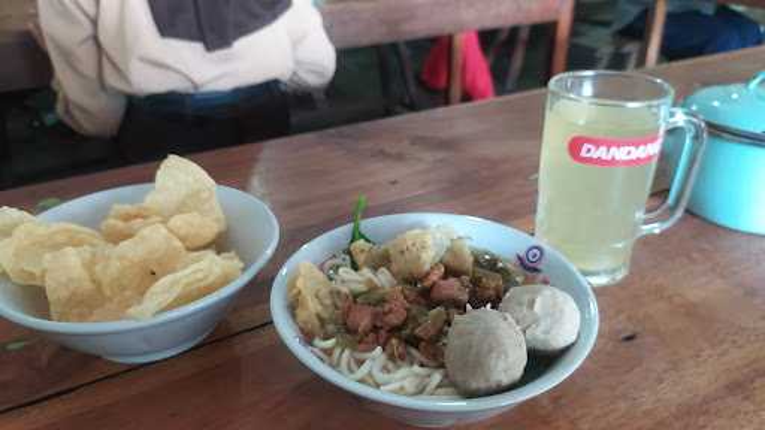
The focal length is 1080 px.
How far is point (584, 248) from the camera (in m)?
0.691
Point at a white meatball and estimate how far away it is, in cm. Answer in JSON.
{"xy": [484, 353], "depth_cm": 53.8}
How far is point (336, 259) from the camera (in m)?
0.644
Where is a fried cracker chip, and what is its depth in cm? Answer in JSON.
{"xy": [189, 284], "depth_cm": 58.3}
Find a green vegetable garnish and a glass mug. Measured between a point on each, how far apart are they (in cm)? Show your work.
Green vegetable garnish: pixel (359, 221), depth ≈ 66.3 cm
Glass mug: pixel (608, 167), depth ≈ 65.9 cm
Difference in the image plane ≈ 15.5 cm
Depth difference = 66.3 − 65.9 = 0.4 cm
Total distance = √(difference in the image plane² + depth difference²) = √(15.5² + 0.4²) = 15.5 cm
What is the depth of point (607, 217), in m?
0.678
